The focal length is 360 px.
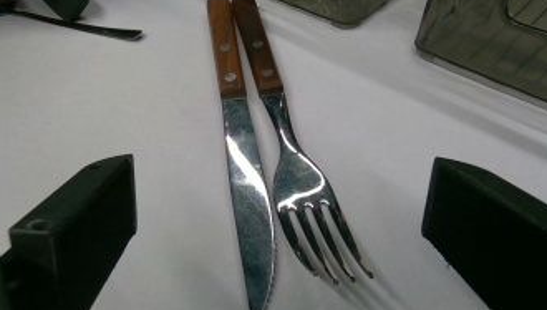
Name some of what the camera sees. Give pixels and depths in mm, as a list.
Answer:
- wood-handled knife [244, 171]: 154 mm

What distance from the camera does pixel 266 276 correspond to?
12.5 cm

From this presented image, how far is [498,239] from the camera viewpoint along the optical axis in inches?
3.03

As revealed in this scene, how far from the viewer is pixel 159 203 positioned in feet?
0.48

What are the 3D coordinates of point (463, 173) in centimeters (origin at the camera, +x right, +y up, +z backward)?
(4.3, -0.4, -8.7)

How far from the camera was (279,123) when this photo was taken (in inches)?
6.65

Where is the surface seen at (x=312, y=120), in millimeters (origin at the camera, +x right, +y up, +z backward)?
(18, 17, -175)

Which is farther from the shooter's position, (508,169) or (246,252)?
(508,169)

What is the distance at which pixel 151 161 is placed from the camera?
0.16 metres

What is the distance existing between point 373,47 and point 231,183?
12.0cm

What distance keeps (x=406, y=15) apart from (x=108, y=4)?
217mm

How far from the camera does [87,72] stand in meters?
0.21

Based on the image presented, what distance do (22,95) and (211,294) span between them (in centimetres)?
17.1

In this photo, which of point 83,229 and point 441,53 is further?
point 441,53

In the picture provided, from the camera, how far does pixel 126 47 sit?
225 mm

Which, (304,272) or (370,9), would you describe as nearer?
(304,272)

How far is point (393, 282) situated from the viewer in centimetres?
12.4

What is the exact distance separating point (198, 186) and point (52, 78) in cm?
13.3
